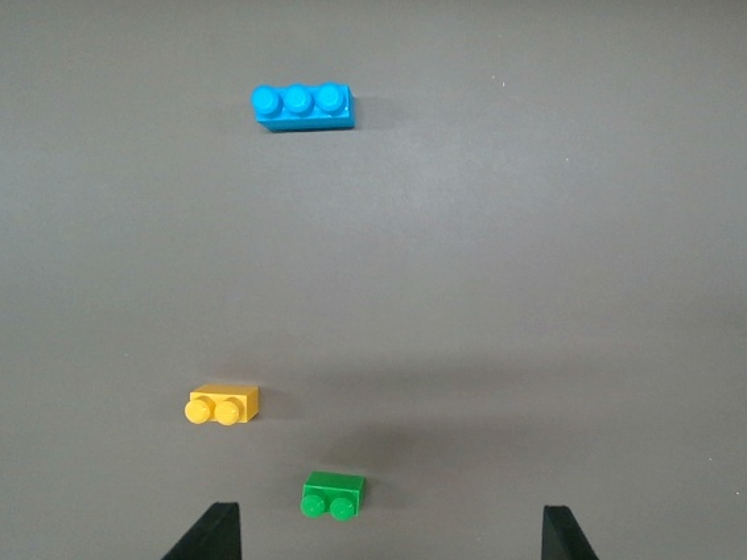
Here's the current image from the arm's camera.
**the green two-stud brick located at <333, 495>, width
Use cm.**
I'd say 6.5 centimetres.

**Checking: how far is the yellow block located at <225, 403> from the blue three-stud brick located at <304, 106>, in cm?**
The distance is about 31.5 centimetres.

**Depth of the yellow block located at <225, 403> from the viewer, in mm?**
It's about 542 millimetres away.

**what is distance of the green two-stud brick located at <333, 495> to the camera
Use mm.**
That's 558 millimetres.

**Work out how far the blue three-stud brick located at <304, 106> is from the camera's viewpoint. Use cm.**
49.7 centimetres from the camera.

